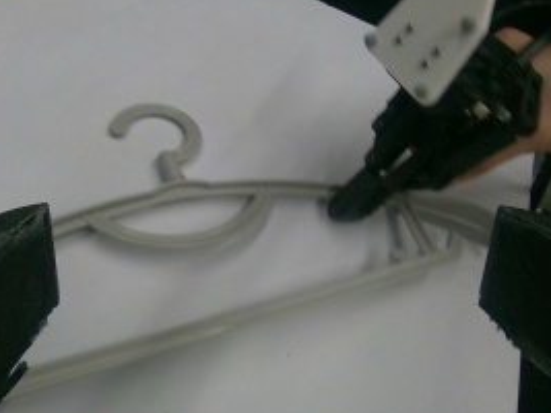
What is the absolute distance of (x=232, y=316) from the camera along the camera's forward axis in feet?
0.82

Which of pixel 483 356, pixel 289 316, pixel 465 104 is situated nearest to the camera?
pixel 465 104

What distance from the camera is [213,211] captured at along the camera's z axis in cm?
29.6

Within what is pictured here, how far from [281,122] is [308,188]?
0.07 m

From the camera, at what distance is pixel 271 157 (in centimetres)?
34.2

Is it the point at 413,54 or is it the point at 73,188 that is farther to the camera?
the point at 73,188

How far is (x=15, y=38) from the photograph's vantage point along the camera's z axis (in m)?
0.34

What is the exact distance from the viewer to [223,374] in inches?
9.26

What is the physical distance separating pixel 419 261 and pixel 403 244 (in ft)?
0.05

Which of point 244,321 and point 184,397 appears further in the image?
point 244,321

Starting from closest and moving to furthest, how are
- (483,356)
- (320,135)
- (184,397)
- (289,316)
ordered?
(184,397)
(289,316)
(483,356)
(320,135)

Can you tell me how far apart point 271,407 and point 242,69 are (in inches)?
11.17

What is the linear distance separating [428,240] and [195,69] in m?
0.23

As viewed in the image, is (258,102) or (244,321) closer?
(244,321)

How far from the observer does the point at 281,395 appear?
23.9cm

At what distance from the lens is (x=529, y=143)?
29.1 centimetres

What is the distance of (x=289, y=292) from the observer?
0.28 m

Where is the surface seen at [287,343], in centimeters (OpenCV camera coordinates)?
(0.6, 7.7, 25.7)

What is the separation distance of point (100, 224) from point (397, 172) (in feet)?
0.61

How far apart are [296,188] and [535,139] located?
0.15 meters

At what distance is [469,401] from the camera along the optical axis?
0.883ft

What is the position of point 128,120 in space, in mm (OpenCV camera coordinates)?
(-110, -64, 323)

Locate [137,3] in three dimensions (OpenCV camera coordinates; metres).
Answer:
(-0.135, -0.199, 0.418)
